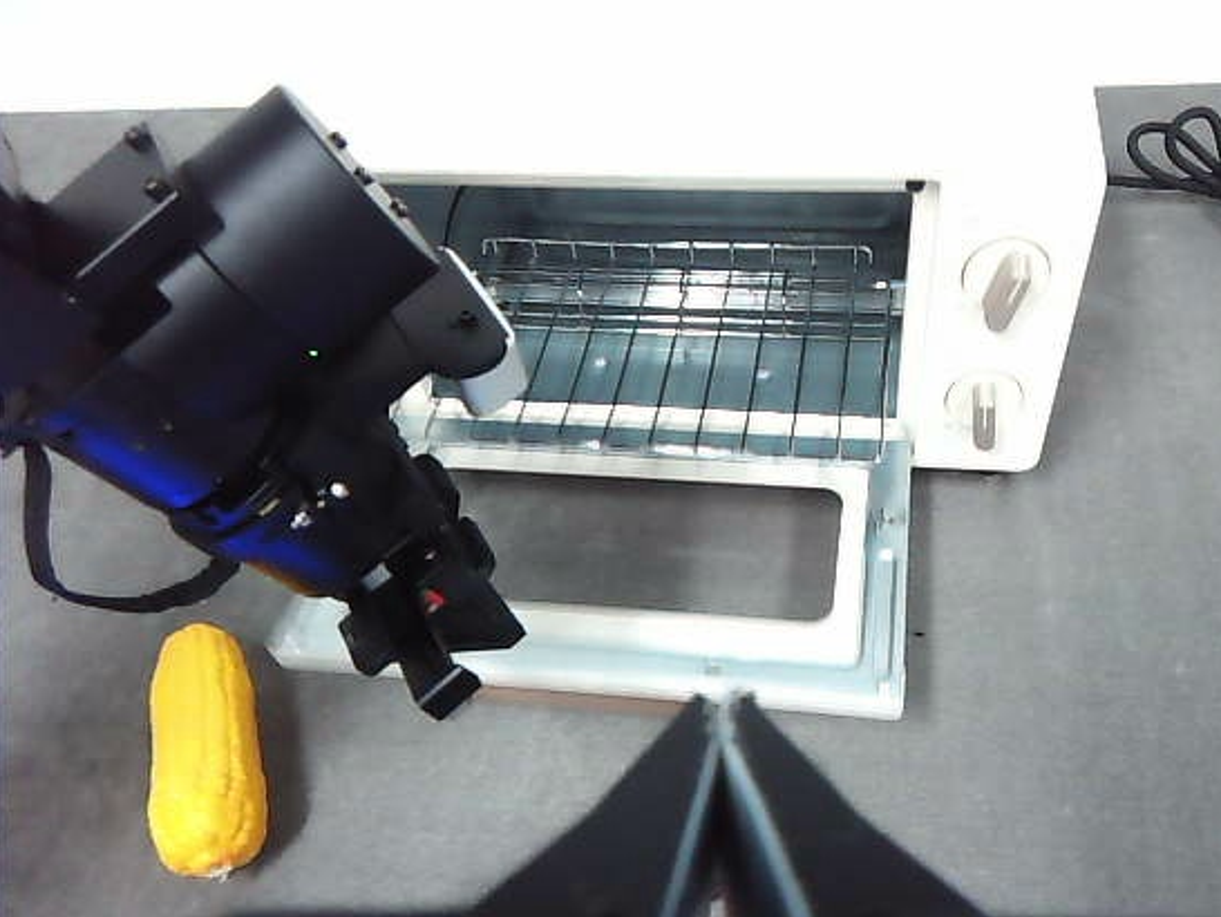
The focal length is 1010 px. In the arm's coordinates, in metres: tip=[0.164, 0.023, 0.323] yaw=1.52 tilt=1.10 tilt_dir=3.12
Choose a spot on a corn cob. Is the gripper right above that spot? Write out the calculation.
Corn cob: pixel (209, 750)
Where the gripper would land: below the picture
Error right in the picture: about -0.233 m
Error up in the picture: about 0.154 m
Picture right, in the arm's axes = (cos(yaw), sin(yaw)) = (cos(1.52), sin(1.52)) = (0.051, 0.999)
Picture up, in the arm's axes = (-sin(yaw), cos(yaw)) = (-0.999, 0.051)
Move = error right * picture right + error up * picture up = -0.233 * (0.051, 0.999) + 0.154 * (-0.999, 0.051) = (-0.166, -0.225) m
Target = tip + move = (0.164, 0.023) + (-0.166, -0.225) = (-0.002, -0.202) m
Distance to move = sqrt((-0.166)^2 + (-0.225)^2) = 0.280 m
Lined up (within 0.02 m)? 0.280 >= 0.02, so no
